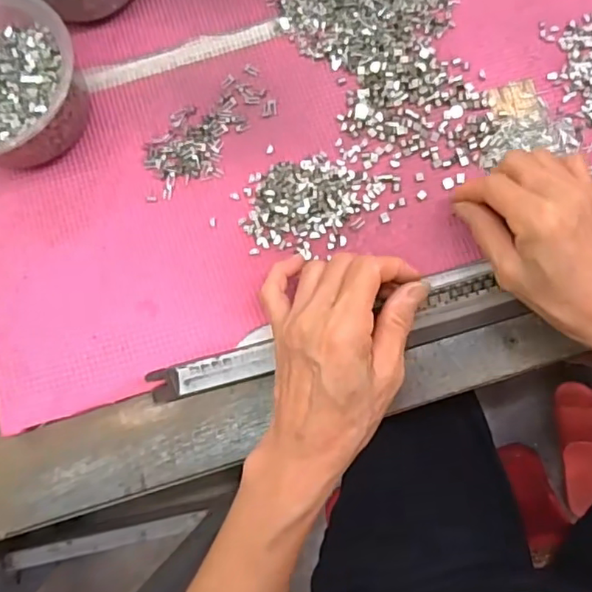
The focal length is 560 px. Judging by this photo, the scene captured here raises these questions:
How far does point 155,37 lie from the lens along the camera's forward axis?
43.7 centimetres

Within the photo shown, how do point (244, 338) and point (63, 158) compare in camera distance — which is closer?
point (244, 338)

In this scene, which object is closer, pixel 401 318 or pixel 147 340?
pixel 401 318

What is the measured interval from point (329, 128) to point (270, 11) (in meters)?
0.108

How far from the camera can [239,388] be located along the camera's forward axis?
39.1 cm

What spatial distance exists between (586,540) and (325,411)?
39.1cm

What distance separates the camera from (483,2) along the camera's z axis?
0.391 metres

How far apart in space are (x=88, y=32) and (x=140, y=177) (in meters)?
0.123

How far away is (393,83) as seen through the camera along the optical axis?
387mm

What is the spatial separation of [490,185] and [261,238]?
0.519 feet

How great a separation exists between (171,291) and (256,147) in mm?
115

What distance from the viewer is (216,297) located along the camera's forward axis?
38.8cm

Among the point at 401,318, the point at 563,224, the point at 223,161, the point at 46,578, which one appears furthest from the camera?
the point at 46,578

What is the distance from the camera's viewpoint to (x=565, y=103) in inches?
14.37

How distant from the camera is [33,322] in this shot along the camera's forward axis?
15.91 inches

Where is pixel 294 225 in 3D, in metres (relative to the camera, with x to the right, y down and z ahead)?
(0.002, -0.049, 0.384)

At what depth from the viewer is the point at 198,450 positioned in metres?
0.383

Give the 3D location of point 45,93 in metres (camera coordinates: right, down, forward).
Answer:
(-0.155, -0.131, 0.386)

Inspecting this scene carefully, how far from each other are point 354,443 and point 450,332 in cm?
9.9

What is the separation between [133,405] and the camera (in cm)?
39.8

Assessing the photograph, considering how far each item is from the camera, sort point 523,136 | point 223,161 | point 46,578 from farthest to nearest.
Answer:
1. point 46,578
2. point 223,161
3. point 523,136

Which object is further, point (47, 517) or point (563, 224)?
point (47, 517)

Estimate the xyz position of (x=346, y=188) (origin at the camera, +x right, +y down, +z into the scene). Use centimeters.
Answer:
(3.7, -7.5, 38.3)
